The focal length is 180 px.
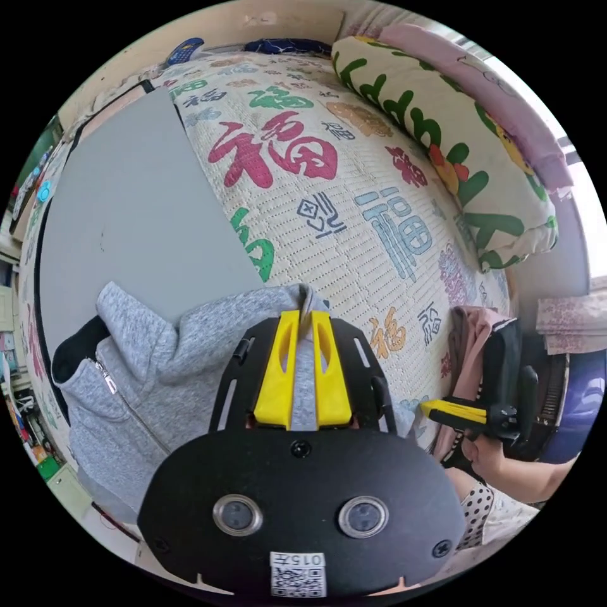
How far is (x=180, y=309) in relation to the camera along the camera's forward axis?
0.766 ft

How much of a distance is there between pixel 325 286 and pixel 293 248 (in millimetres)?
84

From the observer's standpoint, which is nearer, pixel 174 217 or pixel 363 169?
pixel 174 217

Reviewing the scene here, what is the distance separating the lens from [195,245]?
0.243 metres

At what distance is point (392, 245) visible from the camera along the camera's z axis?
1.139 ft

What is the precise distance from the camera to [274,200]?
0.281m

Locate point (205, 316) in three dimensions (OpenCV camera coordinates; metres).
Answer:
(-0.133, 0.009, 0.214)

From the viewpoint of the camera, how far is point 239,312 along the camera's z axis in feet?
0.778

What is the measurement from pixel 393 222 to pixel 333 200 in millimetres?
154

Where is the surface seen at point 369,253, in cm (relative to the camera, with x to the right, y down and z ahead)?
(12.7, -11.1, 32.8)

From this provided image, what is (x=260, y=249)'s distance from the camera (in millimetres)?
271

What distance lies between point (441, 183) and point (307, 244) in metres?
0.640

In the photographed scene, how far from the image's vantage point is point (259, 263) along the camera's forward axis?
0.270m

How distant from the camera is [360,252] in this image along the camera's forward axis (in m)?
0.322

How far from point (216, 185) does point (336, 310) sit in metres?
0.317

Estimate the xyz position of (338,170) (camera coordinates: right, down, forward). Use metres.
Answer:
(0.075, -0.313, 0.323)

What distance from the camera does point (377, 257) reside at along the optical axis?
332 millimetres

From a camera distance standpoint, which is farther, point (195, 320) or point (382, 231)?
point (382, 231)

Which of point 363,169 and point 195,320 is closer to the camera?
point 195,320

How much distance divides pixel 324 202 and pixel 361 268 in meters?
0.148

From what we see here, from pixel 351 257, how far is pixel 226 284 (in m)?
0.224
